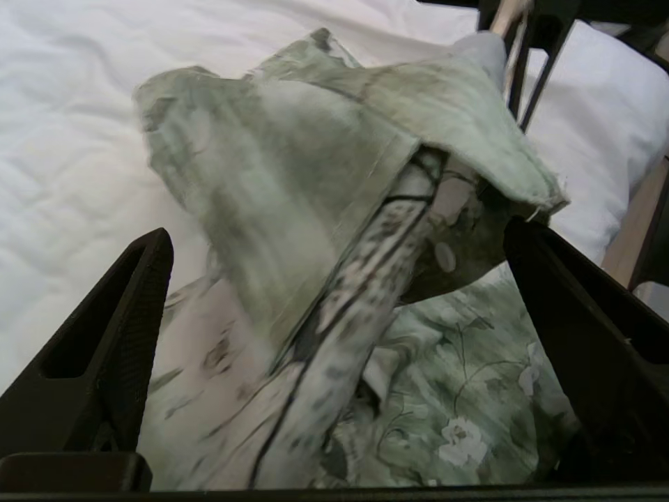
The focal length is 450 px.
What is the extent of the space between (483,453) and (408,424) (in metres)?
0.07

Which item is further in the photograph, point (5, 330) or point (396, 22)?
point (396, 22)

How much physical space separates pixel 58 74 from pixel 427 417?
1.623 feet

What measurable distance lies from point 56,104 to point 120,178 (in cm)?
10.9

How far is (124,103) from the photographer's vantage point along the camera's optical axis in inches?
17.42

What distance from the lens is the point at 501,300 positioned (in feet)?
1.39

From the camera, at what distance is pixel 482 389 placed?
0.41 metres

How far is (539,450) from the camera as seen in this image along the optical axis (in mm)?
407

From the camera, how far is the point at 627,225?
0.51m

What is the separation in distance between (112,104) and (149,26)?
0.12 m

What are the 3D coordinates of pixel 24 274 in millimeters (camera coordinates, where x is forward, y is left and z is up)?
(375, 274, -21)

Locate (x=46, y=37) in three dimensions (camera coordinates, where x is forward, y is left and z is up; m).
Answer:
(0.466, 0.313, 0.231)

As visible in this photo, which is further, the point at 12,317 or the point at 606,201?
the point at 606,201

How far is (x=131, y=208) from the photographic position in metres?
0.41

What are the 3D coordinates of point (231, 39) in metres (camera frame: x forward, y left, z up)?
(0.500, 0.116, 0.237)

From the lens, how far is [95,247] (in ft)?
1.30

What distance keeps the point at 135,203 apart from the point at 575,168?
0.45 metres

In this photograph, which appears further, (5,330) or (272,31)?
(272,31)

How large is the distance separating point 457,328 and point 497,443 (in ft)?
0.34

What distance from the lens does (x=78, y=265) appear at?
388 millimetres

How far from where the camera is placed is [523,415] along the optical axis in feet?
1.35
